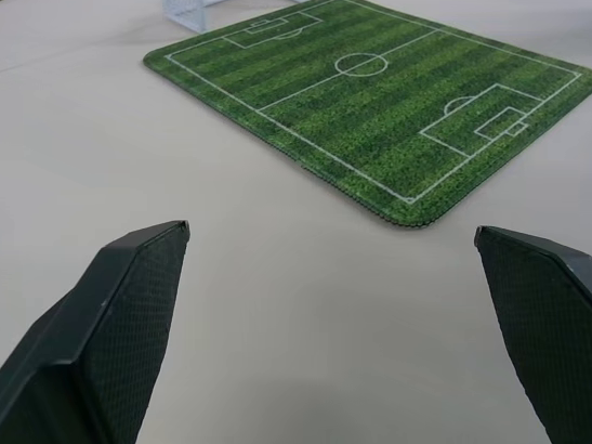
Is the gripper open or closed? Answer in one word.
Open
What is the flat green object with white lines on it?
It is a mat printed to look like a soccer field.
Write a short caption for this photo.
Gripper above a white table with a soccer-field mat
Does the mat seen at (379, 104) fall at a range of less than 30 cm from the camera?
yes
